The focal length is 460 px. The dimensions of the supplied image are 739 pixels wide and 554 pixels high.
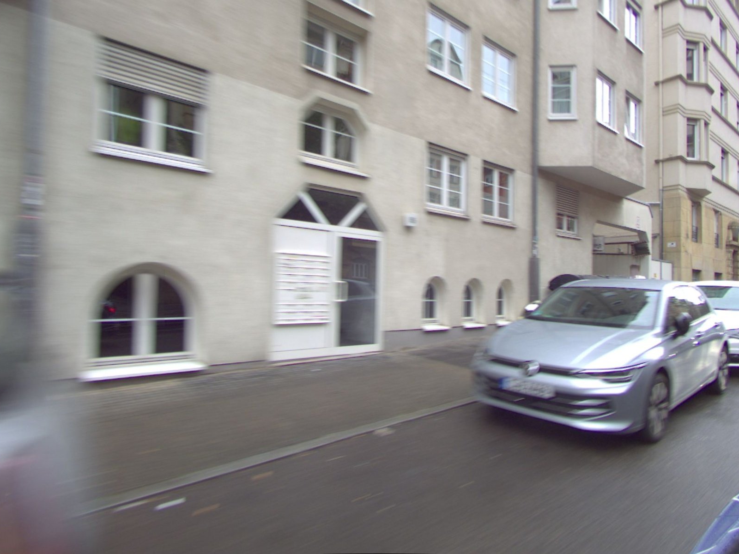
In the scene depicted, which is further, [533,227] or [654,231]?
[654,231]

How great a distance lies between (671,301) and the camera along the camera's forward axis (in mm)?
4879

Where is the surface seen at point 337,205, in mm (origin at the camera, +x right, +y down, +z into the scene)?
(-684, -1474, 9870)

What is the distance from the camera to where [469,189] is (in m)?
9.67

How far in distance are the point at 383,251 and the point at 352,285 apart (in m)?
1.45

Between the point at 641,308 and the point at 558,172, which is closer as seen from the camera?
the point at 641,308

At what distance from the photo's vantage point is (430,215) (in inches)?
349

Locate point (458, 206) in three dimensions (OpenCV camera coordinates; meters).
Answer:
(1.86, -1.42, 9.54)

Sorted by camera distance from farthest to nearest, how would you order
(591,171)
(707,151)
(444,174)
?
1. (707,151)
2. (591,171)
3. (444,174)

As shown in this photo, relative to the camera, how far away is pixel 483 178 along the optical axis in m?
11.0

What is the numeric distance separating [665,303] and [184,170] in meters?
5.89

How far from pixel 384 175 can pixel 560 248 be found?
6.20m

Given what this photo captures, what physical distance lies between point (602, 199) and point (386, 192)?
28.2 ft

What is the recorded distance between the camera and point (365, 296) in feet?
29.8

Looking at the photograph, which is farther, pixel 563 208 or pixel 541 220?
pixel 563 208

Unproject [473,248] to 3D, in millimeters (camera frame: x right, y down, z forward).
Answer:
(2221, -585, 9711)

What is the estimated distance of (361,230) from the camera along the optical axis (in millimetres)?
7924

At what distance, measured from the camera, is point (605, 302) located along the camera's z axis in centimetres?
633

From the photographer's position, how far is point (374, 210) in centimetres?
804

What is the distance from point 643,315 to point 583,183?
8.22 metres

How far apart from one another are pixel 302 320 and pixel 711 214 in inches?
840

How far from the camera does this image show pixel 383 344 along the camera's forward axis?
26.8 ft

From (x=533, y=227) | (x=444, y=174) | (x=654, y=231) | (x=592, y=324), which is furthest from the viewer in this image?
(x=654, y=231)
